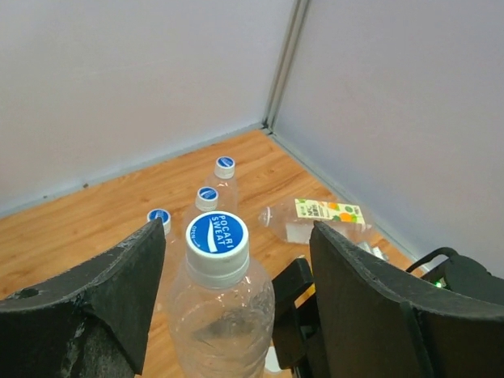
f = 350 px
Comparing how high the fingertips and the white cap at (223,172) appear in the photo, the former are lower.
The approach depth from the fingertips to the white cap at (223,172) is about 278 millimetres.
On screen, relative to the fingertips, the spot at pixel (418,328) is lower.
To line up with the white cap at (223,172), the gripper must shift left.
